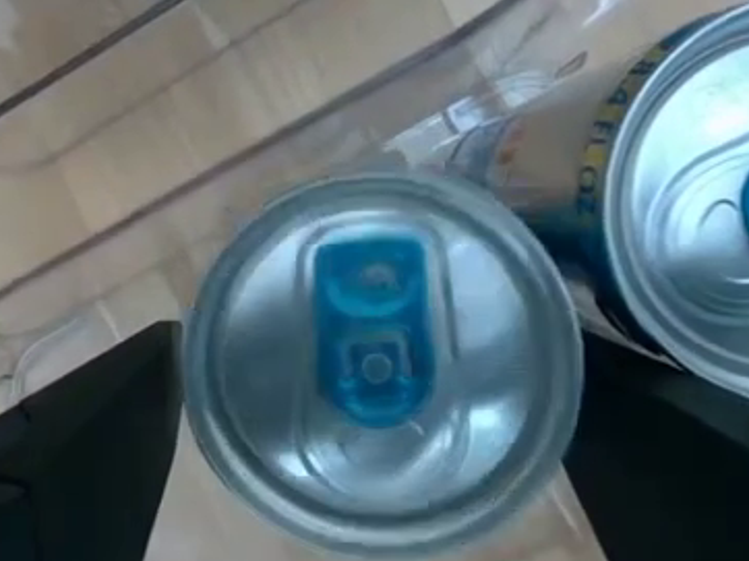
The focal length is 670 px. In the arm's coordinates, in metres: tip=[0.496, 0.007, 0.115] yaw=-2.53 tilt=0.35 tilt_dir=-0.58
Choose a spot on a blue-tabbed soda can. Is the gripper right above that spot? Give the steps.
Blue-tabbed soda can: at (356, 373)
Where the gripper would land: (365, 334)
Offset right in the picture ≈ 0.000 m
Offset up in the picture ≈ 0.000 m
Picture right, in the arm's axes = (cos(yaw), sin(yaw)) = (cos(-2.53), sin(-2.53)) = (-0.819, -0.574)
Picture up, in the arm's axes = (-sin(yaw), cos(yaw)) = (0.574, -0.819)
Move = offset right × picture right + offset up × picture up = 0.000 × (-0.819, -0.574) + 0.000 × (0.574, -0.819) = (0.000, 0.000) m
Goal = tip + move = (0.496, 0.007) + (0.000, 0.000) = (0.496, 0.007) m
Length of the move = √(0.000² + 0.000²) = 0.000 m
Lined up (within 0.02 m)? 0.000 < 0.02, so yes
